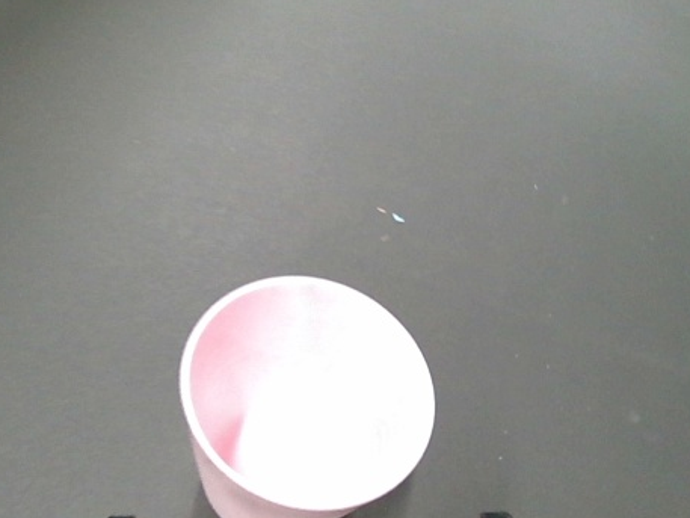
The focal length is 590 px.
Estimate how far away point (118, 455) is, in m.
0.223
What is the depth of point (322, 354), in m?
0.217
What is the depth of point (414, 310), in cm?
29.9
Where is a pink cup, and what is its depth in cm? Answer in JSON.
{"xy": [329, 372], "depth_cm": 22.4}
